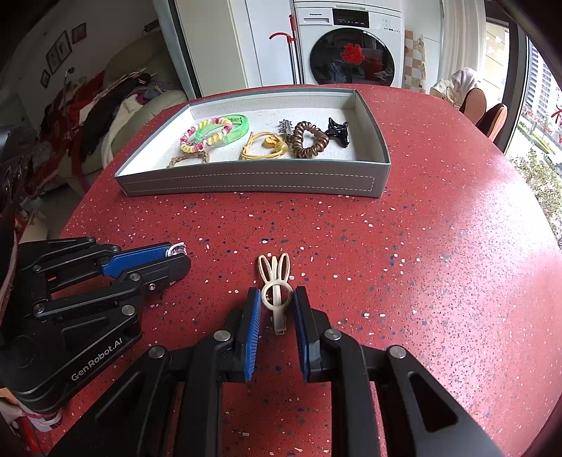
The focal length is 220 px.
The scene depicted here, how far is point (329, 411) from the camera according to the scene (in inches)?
3.47

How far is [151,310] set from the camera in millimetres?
138

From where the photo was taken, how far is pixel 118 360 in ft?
0.374

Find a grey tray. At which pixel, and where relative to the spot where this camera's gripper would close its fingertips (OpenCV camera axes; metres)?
(246, 183), offset (-0.026, -0.086, 0.054)

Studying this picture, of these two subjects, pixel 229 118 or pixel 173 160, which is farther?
pixel 229 118

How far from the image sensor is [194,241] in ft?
0.558

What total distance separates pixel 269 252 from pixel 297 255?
2.0cm

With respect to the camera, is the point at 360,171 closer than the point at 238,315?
No

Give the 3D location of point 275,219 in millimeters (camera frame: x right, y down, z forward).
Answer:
(1, -16, 171)

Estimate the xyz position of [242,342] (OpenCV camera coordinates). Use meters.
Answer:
(-0.012, 0.038, 0.072)

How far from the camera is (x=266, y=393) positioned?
3.93 inches

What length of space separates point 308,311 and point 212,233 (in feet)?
0.360

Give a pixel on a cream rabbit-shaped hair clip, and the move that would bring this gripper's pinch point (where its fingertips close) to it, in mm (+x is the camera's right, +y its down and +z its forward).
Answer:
[276, 278], offset (0, -12, 8)

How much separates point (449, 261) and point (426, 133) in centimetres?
22.3

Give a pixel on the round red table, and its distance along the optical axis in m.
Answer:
(422, 264), 0.129 m

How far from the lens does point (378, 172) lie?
0.145 metres

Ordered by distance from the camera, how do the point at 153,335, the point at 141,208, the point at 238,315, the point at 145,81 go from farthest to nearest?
the point at 145,81, the point at 141,208, the point at 153,335, the point at 238,315

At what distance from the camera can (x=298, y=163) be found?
0.155 meters

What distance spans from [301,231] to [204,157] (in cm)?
14.9

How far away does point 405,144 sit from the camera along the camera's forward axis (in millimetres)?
216
